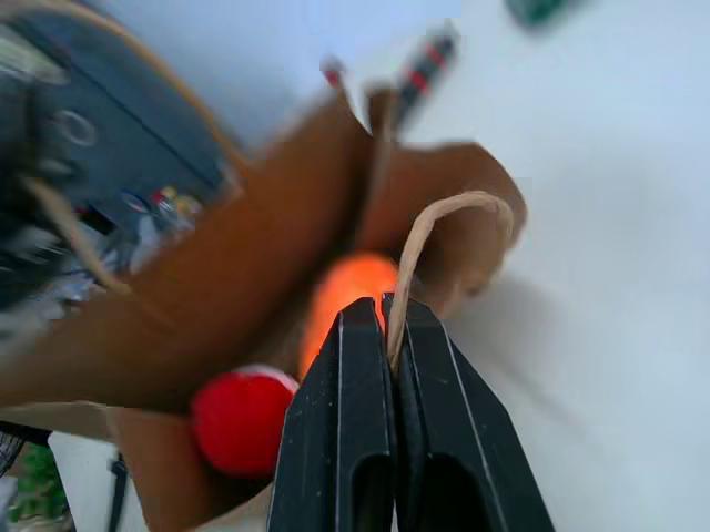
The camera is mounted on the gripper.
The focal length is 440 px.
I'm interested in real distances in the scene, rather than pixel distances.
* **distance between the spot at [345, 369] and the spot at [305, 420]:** 1.0 cm
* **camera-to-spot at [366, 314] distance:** 7.8 cm
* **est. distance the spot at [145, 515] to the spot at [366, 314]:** 14.9 cm
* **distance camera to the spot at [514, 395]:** 21.8 cm
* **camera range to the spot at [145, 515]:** 16.6 cm
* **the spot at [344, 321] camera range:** 7.6 cm
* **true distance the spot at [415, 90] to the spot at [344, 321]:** 47.3 cm
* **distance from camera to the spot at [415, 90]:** 49.4 cm
